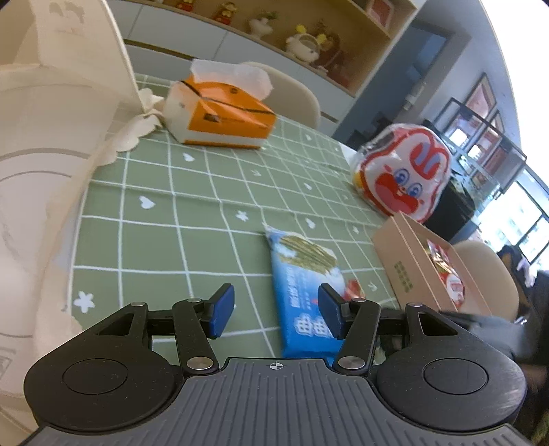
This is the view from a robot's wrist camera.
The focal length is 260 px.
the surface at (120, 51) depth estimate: 8.5in
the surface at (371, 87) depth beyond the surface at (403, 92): 16.6in
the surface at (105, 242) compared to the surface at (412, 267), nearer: the surface at (105, 242)
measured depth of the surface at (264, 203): 12.0in
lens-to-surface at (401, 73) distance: 87.1in
